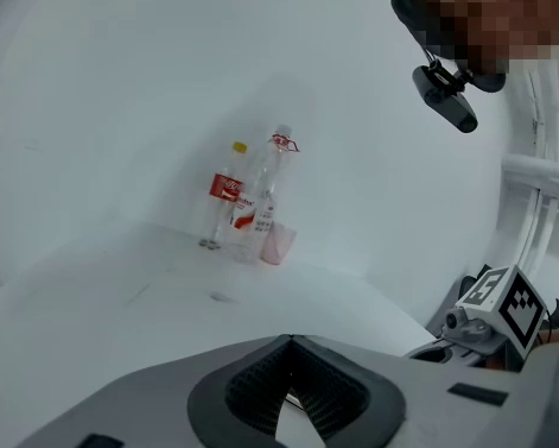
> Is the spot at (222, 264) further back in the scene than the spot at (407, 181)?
No
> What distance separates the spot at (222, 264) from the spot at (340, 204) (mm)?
362 mm
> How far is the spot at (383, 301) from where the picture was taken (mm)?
474 mm
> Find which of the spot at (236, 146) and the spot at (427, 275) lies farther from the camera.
The spot at (427, 275)
